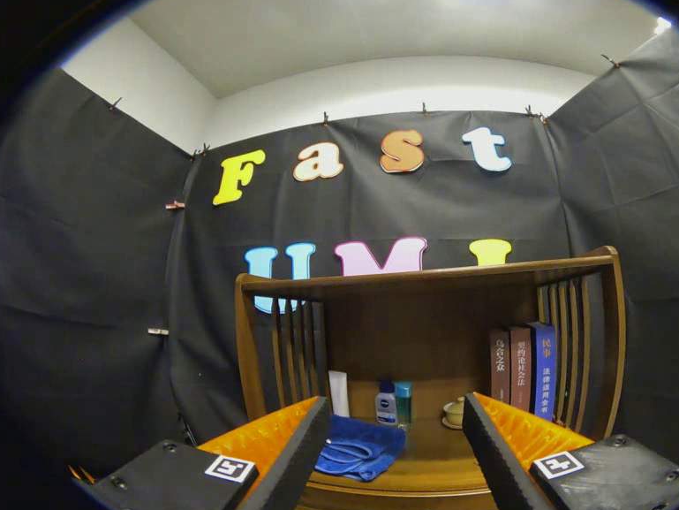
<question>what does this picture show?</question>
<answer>a gripper with orange fingers faces a wooden shelf holding books, toiletries and a blue cloth, with colourful letters on a black backdrop behind it.</answer>
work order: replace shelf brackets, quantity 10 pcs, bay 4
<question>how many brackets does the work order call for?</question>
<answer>10 pcs</answer>
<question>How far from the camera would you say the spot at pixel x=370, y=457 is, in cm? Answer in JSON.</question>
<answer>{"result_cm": 35.9}</answer>
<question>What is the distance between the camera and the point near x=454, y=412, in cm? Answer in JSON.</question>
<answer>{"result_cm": 49.8}</answer>
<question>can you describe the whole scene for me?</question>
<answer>a wooden shelf unit with slatted sides stands in front of black sheeting hung around the walls, with big colourful letters stuck on it. on the shelf there's a white tube, a couple of bottles, a small pale round object and three upright books, plus a crumpled blue cloth near the front. two orange and black gripper fingers reach in from the bottom of the view.</answer>
